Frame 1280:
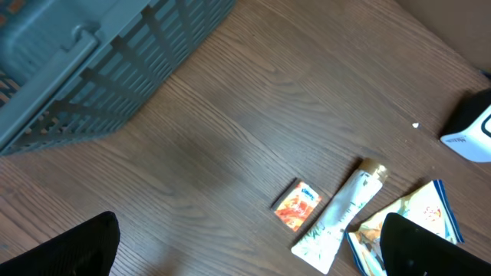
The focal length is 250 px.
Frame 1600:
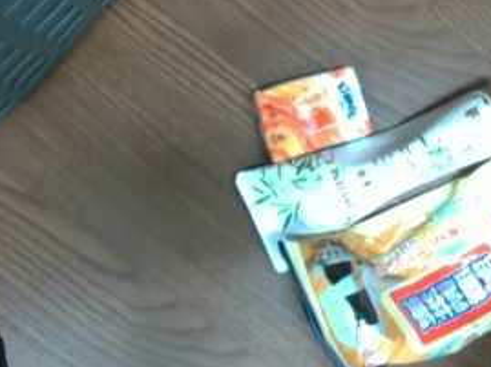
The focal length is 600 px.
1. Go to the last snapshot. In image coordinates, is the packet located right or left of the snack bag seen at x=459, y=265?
left
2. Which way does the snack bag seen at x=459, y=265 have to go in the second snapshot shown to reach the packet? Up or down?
up
